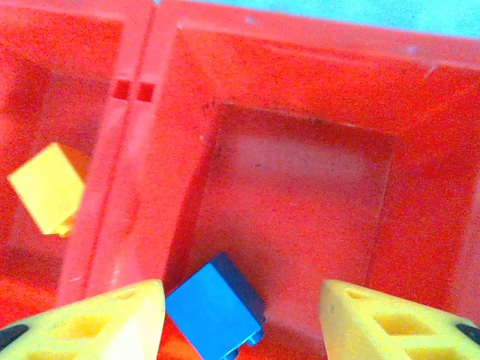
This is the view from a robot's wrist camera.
In the camera image, which one lacks the other on its left side: the yellow brick located at 47,188 or the blue brick located at 214,310?
the yellow brick

In a 1x2 grid whose cells are indexed by decreasing x, which cell contains the yellow brick located at 47,188, column 1 or column 0?
column 1

